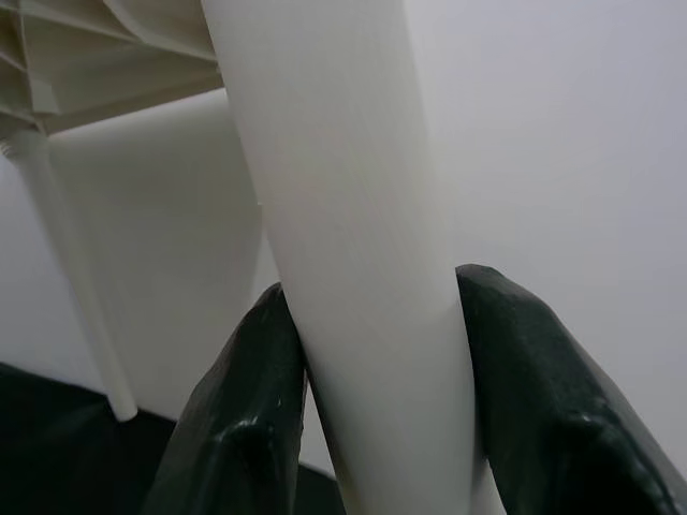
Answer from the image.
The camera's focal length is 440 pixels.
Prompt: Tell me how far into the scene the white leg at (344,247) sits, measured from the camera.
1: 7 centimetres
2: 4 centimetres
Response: 1

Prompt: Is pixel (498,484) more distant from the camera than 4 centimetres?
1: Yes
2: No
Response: 1

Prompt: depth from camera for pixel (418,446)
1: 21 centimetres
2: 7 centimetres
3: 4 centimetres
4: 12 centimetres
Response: 2

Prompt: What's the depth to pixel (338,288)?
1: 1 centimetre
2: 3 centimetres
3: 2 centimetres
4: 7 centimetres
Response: 4

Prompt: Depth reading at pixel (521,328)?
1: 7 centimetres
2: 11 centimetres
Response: 1

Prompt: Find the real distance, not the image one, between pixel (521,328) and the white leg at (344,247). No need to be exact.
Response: 3 centimetres.

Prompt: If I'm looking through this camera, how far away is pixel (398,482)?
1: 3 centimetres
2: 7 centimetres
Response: 2

